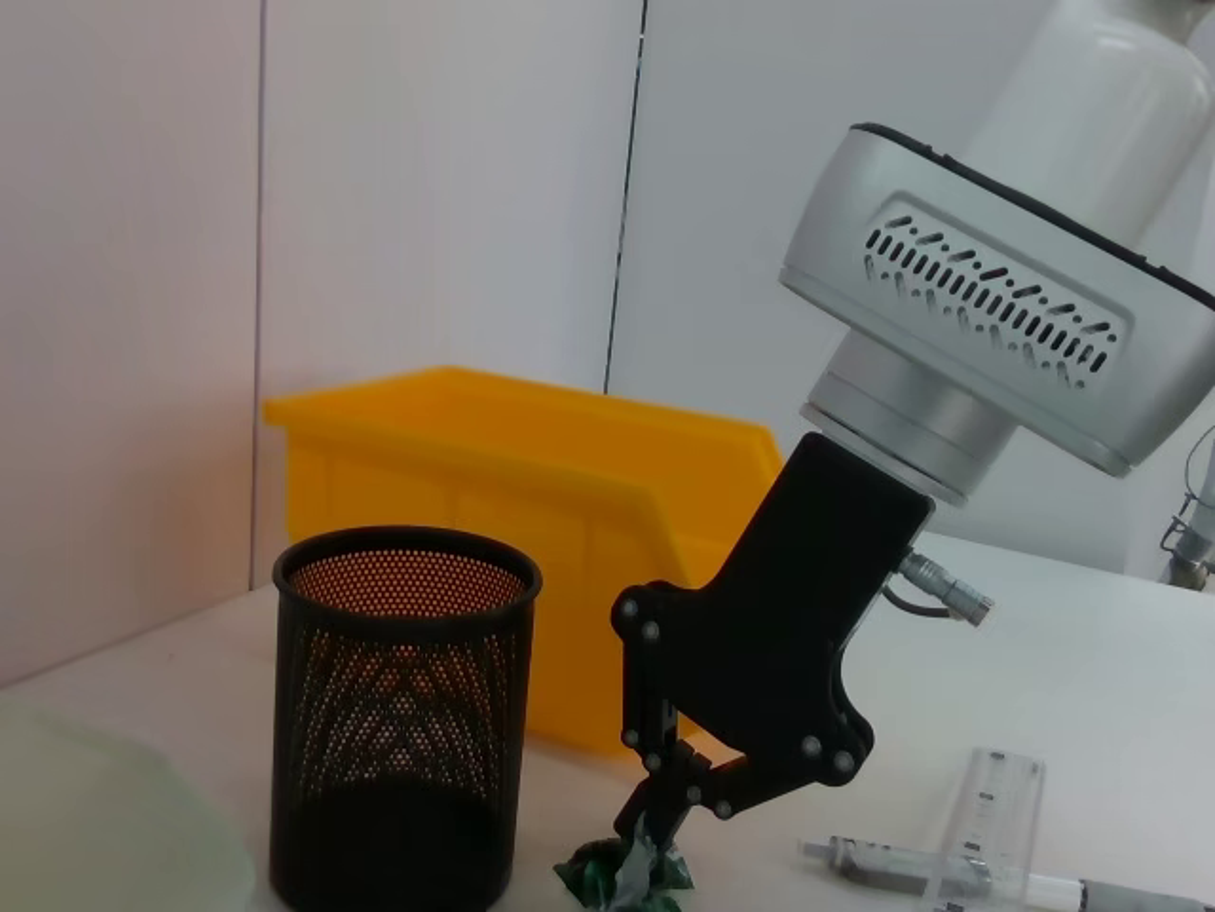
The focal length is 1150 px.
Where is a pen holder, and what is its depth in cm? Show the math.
Pixel: (403, 622)
Edges: (276, 718), (522, 721)
Apparent size = √((522 - 276)² + (721 - 718)²) = 246 px
Real size ≈ 7.3 cm
Depth = focal length · real size / apparent size = 1150 · 7.3 / 246 = 34.1 cm
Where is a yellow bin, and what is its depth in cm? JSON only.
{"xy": [617, 493], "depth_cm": 41.6}
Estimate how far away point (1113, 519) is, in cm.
77.6
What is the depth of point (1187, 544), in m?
1.796
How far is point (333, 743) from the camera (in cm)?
33.7
